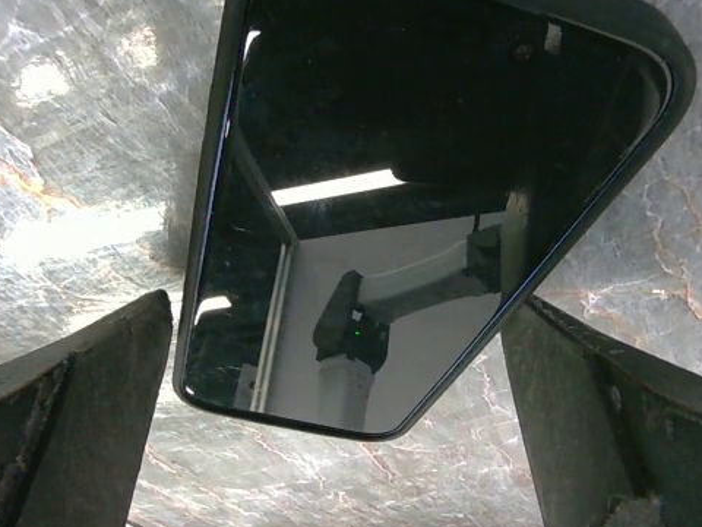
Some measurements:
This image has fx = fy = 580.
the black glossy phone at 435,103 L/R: right
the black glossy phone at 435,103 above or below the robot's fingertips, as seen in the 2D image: above
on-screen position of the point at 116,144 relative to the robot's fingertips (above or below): above
